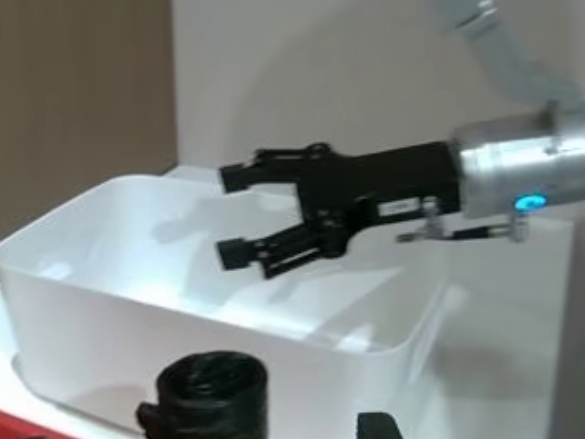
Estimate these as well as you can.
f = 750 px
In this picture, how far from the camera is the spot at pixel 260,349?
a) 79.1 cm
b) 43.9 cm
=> b)
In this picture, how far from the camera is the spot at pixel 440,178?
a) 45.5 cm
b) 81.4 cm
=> a)
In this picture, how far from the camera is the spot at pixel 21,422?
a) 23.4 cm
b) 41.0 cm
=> b)
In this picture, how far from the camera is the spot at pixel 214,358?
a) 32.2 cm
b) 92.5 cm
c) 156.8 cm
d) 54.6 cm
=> a)
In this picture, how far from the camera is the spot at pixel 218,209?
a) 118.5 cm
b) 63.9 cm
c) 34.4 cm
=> b)
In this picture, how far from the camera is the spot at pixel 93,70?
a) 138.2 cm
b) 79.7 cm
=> b)
